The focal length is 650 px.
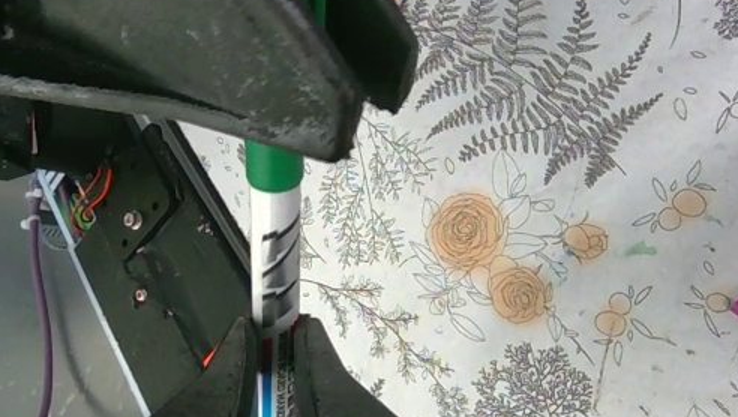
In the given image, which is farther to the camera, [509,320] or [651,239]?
[509,320]

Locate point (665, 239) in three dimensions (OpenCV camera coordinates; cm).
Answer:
(12.6, 1.4, 29.8)

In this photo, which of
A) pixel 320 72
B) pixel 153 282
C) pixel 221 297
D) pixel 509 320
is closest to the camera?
pixel 320 72

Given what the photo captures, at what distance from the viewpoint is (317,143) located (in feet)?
0.32

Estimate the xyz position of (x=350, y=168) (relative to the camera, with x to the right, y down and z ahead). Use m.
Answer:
(-0.012, -0.023, 0.380)

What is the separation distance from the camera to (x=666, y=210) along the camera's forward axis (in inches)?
11.79

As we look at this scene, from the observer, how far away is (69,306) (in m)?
0.49

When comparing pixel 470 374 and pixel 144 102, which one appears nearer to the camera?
pixel 144 102

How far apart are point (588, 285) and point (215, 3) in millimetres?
258

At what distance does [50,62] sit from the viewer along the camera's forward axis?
0.11 m

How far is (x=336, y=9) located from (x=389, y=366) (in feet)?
0.88

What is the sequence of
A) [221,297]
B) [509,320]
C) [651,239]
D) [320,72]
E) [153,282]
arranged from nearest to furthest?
[320,72] < [651,239] < [509,320] < [221,297] < [153,282]

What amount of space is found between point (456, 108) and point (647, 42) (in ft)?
0.30

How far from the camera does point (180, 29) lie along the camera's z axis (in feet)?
0.32

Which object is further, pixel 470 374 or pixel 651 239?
pixel 470 374

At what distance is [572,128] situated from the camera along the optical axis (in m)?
0.32

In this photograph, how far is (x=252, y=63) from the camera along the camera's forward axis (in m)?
0.10

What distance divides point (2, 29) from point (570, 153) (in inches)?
10.39

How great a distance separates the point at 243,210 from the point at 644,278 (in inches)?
9.12

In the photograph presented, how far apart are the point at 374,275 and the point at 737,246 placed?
16.8cm

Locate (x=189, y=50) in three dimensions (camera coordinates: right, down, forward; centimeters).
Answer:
(-2.8, -2.5, 9.9)

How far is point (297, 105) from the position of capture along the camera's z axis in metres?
0.10

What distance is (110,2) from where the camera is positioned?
3.96 inches
